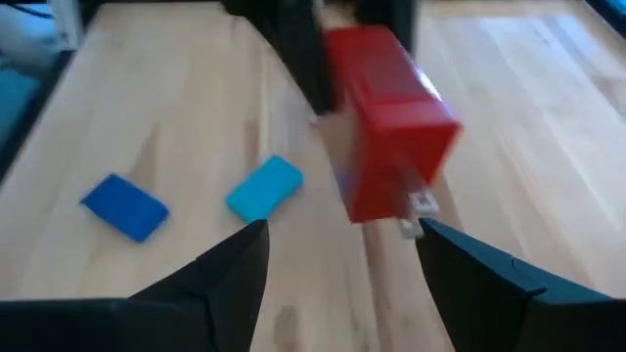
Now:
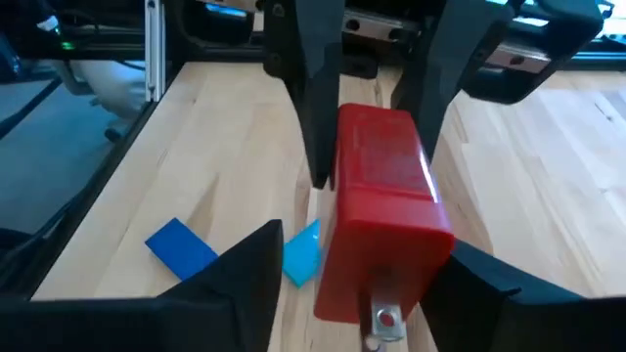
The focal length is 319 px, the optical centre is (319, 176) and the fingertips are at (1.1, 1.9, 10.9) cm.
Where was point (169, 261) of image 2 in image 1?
[112, 218]
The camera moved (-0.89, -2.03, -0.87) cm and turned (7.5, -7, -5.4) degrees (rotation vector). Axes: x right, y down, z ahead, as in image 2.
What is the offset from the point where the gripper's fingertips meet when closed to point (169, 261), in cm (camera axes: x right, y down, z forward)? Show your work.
Match in image 1: (112, 218)
Lens distortion: small
Corrected for the turn = (112, 218) rotated by (-7.5, 7, 5.4) degrees = (155, 240)
Parallax in y = 240 - 261 = -21 px
Pixels from centre = 240 - 176 = 64 px
Depth = (focal length × move down - pixels from centre × move ahead) / parallax = (319 × (-2.03) - 64 × (-0.87)) / (-21) = (-647.57 - (-55.68)) / (-21) = -591.89 / (-21) = 28.2 cm
Right of the camera ≈ -13.4 cm
Down from the camera ≈ 7.6 cm
Offset = (right, down, depth) - fingertips = (-13.4, 7.6, 28.2) - (1.1, 1.9, 10.9) = (-14.5, 5.7, 17.3) cm
Would closing now pinch that exact spot? no
